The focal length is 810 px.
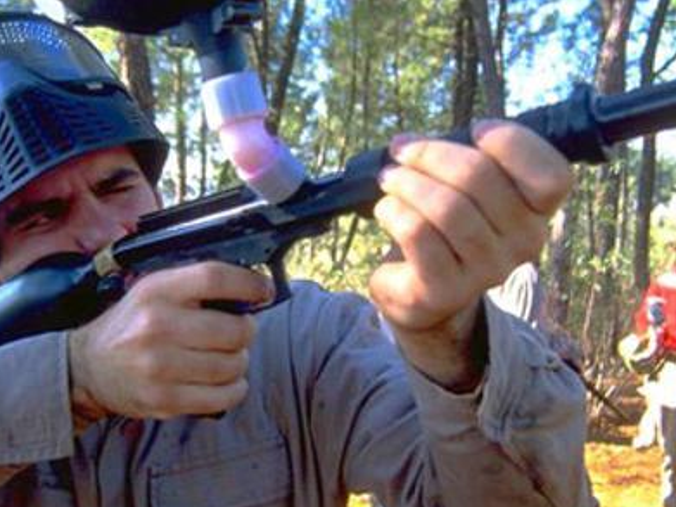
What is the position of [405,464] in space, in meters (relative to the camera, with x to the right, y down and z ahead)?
(0.12, 0.38, 1.47)

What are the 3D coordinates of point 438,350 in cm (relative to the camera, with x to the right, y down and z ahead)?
(14, 14, 120)

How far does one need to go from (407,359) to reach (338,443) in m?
0.40

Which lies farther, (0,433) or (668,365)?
(668,365)

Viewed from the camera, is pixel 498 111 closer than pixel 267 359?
No

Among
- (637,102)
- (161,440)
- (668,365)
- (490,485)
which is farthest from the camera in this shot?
(668,365)

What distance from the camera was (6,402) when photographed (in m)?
1.26

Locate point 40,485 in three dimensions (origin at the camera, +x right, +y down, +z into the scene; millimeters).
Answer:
(-539, 419, 1461)

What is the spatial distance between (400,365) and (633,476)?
6.81 metres

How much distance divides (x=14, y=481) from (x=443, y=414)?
0.81 m

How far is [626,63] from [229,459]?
7.65 metres

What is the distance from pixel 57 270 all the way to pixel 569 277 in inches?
318

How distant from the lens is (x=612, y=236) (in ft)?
30.1

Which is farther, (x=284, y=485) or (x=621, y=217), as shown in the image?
(x=621, y=217)

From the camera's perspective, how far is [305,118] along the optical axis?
24740 millimetres

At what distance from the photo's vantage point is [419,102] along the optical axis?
88.8 ft

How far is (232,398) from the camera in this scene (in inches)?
49.7

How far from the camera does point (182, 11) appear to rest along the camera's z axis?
4.09 feet

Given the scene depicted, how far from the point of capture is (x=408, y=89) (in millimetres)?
26725

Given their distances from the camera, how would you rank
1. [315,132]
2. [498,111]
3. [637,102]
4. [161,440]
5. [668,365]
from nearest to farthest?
[637,102] < [161,440] < [668,365] < [498,111] < [315,132]

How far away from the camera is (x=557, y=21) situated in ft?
71.3

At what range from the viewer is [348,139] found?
25.3 meters

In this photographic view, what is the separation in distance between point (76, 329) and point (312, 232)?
1.44 ft
